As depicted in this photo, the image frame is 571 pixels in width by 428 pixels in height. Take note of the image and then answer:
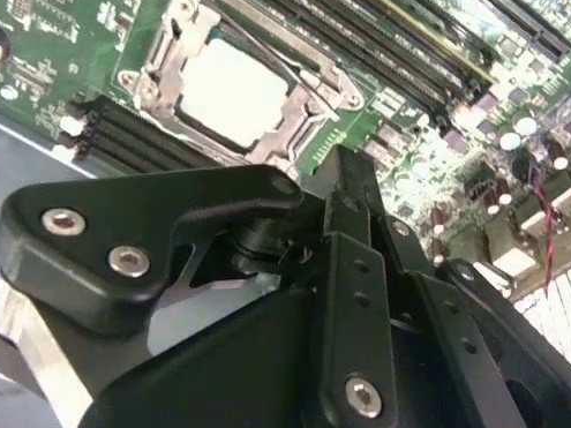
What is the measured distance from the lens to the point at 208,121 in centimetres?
22.2

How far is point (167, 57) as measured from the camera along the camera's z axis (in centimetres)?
20.5

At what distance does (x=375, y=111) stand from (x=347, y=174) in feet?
0.273

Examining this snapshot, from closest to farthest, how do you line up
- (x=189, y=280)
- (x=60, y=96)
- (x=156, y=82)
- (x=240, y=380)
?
(x=240, y=380), (x=189, y=280), (x=156, y=82), (x=60, y=96)

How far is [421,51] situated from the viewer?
0.600 ft

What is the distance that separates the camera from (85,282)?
0.067 m

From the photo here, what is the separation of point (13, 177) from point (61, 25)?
8.0cm

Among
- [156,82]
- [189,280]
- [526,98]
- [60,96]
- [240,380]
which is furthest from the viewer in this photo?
[60,96]

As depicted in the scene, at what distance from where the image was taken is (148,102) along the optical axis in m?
0.225

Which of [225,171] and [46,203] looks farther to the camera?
[225,171]

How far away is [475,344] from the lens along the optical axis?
0.271 feet

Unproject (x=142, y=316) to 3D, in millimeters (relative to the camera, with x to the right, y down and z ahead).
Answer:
(-22, 16, 73)

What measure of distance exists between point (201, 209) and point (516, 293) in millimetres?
186

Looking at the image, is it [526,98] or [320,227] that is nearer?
[320,227]

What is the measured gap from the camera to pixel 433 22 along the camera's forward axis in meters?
0.176

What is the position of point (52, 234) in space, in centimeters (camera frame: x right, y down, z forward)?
(-3.5, 0.3, 7.0)

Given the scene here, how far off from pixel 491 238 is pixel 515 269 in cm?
1.9

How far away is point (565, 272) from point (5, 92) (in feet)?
0.952

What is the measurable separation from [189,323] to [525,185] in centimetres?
17.4

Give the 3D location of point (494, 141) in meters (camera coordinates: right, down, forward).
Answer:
(0.097, -0.034, 0.204)

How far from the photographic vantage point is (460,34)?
176 millimetres

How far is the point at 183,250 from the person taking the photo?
9.6 cm
